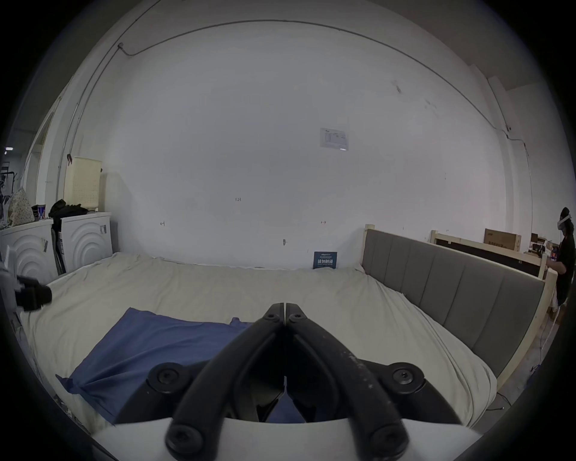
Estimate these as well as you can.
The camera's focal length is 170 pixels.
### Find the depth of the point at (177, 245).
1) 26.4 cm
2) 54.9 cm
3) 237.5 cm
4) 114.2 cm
4) 114.2 cm

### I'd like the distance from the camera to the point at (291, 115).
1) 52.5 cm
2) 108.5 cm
2) 108.5 cm

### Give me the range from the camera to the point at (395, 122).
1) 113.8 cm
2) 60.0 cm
1) 113.8 cm

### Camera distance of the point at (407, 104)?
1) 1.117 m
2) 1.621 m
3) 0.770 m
1) 1.117 m

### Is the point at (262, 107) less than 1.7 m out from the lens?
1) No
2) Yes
2) Yes

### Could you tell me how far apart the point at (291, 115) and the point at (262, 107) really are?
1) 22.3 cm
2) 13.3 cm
1) 22.3 cm

